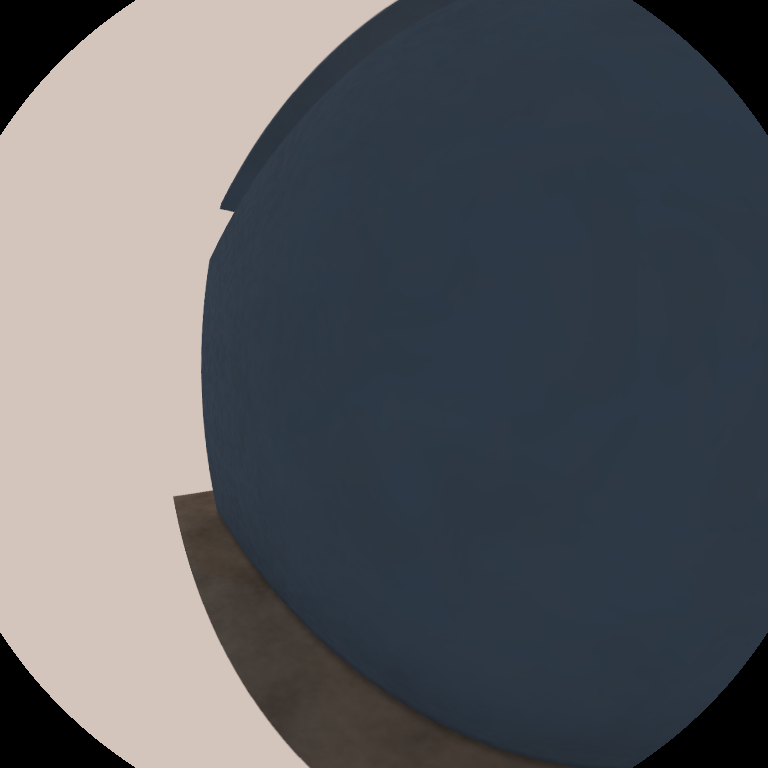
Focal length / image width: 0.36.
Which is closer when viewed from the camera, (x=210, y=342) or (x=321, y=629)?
(x=321, y=629)

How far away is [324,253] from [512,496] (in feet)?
2.228

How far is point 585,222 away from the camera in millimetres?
248

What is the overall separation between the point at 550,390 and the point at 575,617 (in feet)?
1.199

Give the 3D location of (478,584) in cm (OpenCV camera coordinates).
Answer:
(16.2, 34.4, 36.6)

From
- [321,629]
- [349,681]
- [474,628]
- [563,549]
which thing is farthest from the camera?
[321,629]

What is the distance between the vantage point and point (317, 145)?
720 mm

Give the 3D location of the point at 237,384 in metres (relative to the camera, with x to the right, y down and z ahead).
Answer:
(-0.706, 0.002, 1.201)

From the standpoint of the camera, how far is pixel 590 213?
0.240m

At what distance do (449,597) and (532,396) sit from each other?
404 mm

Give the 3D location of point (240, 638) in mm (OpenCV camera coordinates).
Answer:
(-650, 1153, 742)

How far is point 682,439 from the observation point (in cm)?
17.8

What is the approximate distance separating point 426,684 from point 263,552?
104.1cm

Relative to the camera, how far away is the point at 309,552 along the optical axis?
77.1 cm

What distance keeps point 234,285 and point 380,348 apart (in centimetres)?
122.3

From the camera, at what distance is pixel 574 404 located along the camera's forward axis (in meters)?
0.284

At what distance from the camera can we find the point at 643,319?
21.4 cm

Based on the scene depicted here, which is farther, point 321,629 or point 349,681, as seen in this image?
point 321,629

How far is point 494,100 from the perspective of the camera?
0.290 metres

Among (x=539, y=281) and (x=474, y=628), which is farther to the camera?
(x=474, y=628)

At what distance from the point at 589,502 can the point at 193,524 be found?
8.727ft

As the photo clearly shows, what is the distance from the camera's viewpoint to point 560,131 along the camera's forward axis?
0.233m

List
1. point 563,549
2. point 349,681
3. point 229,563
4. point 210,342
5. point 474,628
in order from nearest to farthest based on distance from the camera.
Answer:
point 563,549 < point 474,628 < point 349,681 < point 229,563 < point 210,342
